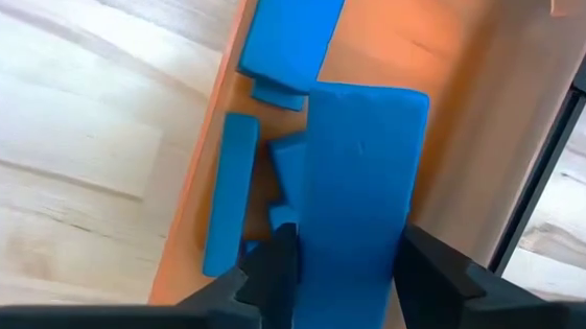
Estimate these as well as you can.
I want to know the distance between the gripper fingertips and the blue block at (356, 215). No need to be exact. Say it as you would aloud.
Two centimetres.
